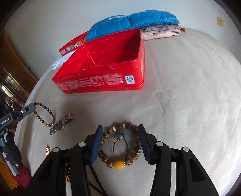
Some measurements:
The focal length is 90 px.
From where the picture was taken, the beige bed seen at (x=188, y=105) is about 13.1 cm away.
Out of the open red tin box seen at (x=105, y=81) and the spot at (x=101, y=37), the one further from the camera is the spot at (x=101, y=37).
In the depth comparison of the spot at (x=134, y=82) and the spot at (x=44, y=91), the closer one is the spot at (x=134, y=82).
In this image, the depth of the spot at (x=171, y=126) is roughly 12.5 cm.
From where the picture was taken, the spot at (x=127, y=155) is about 12.2 cm away.
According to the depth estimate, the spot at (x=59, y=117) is 21.2 cm from the camera.
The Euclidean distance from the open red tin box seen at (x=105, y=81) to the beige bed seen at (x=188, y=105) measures 16.4 cm.
